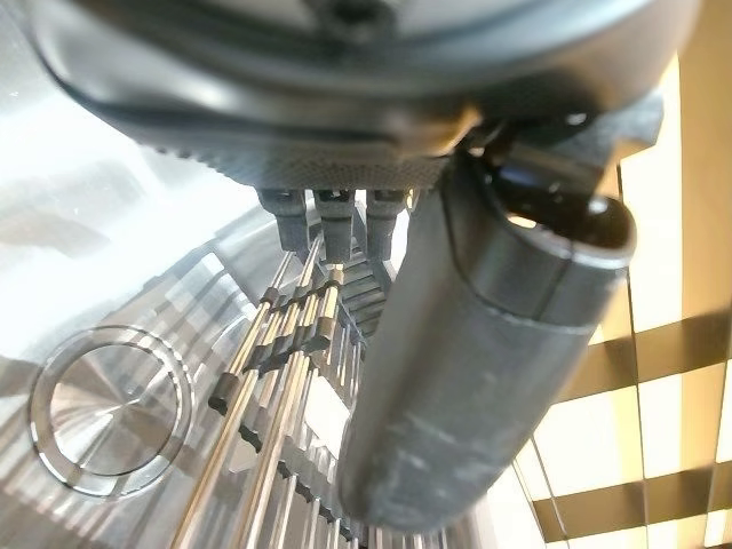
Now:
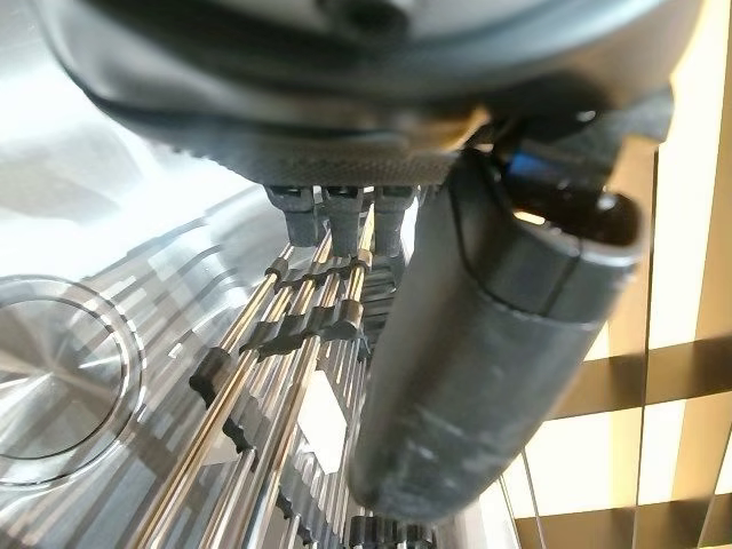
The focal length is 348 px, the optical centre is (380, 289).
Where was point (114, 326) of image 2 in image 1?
[165, 358]
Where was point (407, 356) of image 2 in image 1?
on the gripper
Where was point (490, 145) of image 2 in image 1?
on the gripper
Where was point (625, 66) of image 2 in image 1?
on the gripper
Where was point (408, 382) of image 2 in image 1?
on the gripper
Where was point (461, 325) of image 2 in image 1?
on the gripper
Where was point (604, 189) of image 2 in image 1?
on the gripper
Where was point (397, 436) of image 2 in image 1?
on the gripper
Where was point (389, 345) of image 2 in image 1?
on the gripper
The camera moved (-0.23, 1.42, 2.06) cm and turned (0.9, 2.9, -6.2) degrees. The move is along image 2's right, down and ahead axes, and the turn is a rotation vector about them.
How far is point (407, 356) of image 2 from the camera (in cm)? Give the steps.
Match in image 1: it moves with the camera, so can't triangulate
Estimated depth: about 6.0 cm
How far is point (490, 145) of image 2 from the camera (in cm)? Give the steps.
Match in image 1: it moves with the camera, so can't triangulate
Estimated depth: about 5.5 cm
